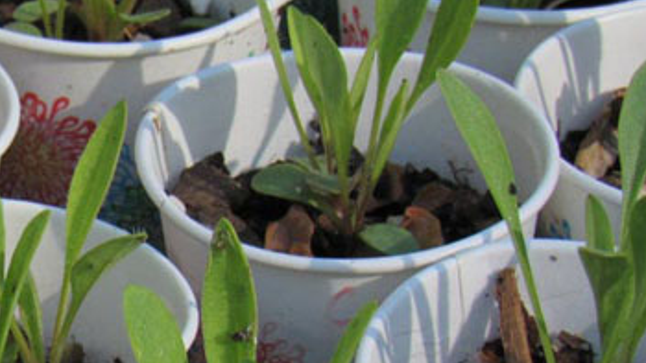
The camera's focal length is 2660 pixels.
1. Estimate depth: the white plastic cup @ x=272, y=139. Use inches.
About 21.2 inches.
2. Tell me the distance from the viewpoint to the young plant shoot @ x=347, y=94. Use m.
About 0.495 metres.
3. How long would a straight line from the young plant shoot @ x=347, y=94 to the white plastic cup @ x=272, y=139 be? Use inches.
About 1.8 inches.
